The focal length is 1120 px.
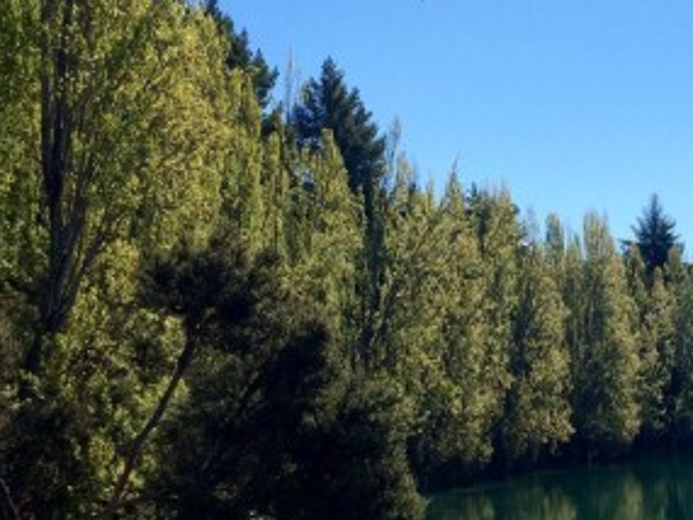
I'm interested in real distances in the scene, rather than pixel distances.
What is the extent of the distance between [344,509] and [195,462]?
9.61 ft

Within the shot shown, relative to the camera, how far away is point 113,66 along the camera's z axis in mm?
26766

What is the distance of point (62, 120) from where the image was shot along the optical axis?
26625 mm

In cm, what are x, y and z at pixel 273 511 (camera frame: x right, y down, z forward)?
(-133, 461, 2038)

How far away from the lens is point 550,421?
246 ft

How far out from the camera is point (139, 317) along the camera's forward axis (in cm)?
2494

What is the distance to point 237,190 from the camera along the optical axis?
48.9 metres

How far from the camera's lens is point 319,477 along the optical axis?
795 inches

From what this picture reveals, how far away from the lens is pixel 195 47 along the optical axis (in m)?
30.7

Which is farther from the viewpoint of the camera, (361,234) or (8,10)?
(361,234)

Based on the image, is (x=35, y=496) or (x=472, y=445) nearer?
(x=35, y=496)

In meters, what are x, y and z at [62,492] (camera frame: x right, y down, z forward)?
(-6.22, 5.14, 25.10)

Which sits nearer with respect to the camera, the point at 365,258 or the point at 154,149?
the point at 154,149

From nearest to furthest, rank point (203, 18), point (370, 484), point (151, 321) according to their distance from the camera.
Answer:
point (370, 484) < point (151, 321) < point (203, 18)

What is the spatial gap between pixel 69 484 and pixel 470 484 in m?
47.4

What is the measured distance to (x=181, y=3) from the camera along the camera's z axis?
27997 millimetres

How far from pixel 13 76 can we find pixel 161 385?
7979 mm

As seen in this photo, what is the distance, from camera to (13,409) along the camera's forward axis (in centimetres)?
2246

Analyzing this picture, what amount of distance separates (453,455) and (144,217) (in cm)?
3977

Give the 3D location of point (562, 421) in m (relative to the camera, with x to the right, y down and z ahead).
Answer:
(14.98, 11.19, 75.86)

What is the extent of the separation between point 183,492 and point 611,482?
56.3m

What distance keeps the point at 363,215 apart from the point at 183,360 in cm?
3627

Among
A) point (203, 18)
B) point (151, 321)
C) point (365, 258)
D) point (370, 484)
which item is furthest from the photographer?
point (365, 258)
